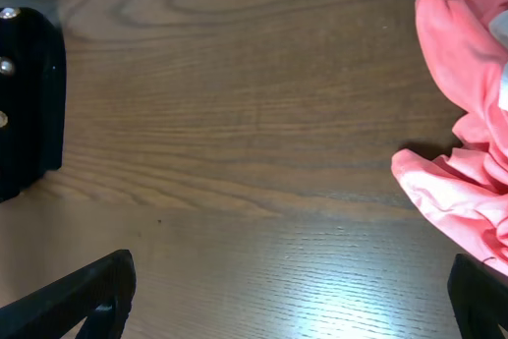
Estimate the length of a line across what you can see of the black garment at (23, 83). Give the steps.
True span ≈ 25.1 cm
Edges: (23, 8), (23, 188)
Span in the image = 188 − 8 = 180 px
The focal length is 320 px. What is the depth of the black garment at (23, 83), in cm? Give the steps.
Depth = focal length × true span / span in the image = 320 × 25.1 / 180 = 44.6 cm
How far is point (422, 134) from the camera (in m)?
0.255
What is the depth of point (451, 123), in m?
0.246
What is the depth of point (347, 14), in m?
0.283
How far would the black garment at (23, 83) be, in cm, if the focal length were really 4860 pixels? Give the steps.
Depth = focal length × true span / span in the image = 4860 × 25.1 / 180 = 677.7 cm
